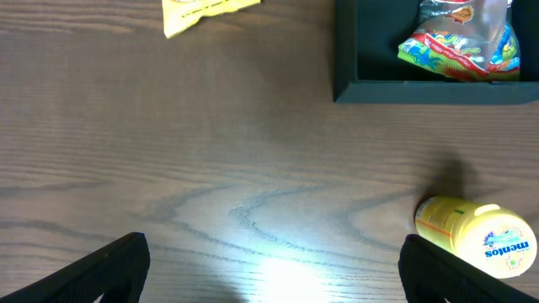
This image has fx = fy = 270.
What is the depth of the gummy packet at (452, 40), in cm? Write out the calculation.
Actual size ≈ 10.9 cm
Edge pixels: (406, 40), (517, 40)
Size in the image = 517 − 406 = 111 px
Distance from the camera = focal length × actual size ÷ size in the image = 270 × 10.9 ÷ 111 = 26.5 cm
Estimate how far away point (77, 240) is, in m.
0.319
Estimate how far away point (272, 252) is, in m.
0.307
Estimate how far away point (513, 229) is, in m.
0.206
